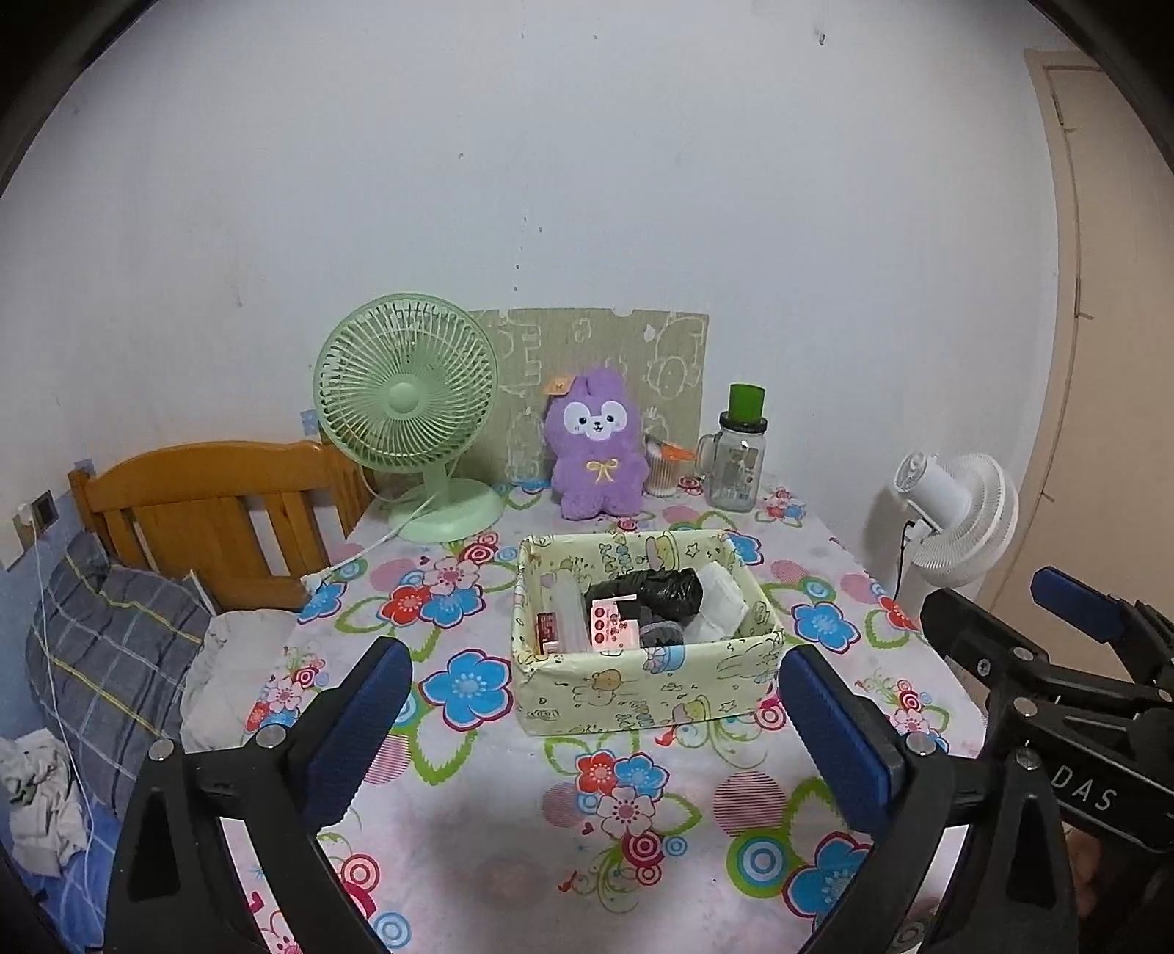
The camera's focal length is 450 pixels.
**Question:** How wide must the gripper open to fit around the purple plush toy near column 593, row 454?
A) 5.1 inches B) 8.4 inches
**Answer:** A

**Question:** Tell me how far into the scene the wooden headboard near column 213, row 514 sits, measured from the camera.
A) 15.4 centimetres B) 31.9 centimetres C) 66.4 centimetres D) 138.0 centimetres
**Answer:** C

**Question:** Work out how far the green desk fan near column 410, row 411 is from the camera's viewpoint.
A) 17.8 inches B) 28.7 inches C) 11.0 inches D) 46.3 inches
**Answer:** A

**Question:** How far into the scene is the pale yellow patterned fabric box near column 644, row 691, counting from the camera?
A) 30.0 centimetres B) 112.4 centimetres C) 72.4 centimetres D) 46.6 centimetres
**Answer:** A

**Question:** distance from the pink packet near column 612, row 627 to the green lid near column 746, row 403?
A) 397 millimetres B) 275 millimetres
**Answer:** A

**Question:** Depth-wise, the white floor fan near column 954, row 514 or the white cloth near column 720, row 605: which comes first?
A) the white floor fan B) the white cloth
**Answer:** B

